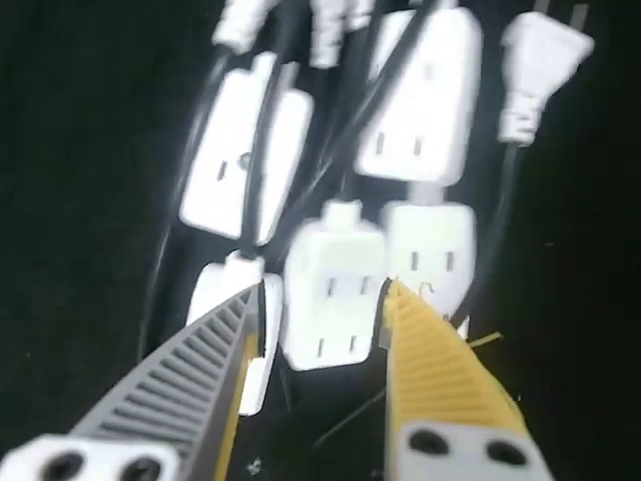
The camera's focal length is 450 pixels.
- the outlet sockets near <421, 111> depth: 14 centimetres
- the white outlet block near <336, 302> depth (from camera): 14 centimetres
- range to the surface at <14, 232>: 17 centimetres
- depth to the surface at <441, 92>: 14 centimetres
- depth reading for the surface at <61, 97>: 16 centimetres
